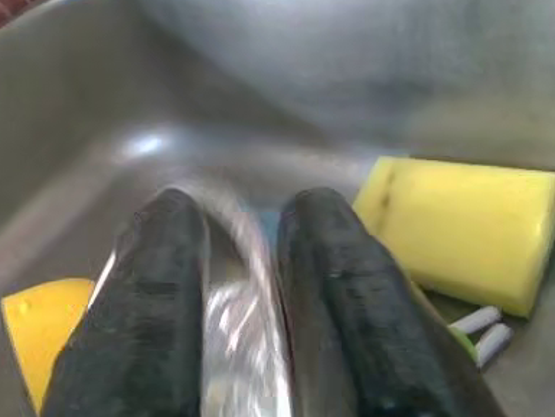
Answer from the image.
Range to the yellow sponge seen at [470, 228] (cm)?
Close to 26.9 centimetres.
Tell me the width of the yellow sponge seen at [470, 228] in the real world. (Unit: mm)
Approximately 63 millimetres.
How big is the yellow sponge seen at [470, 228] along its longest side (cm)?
9.1 centimetres, roughly.
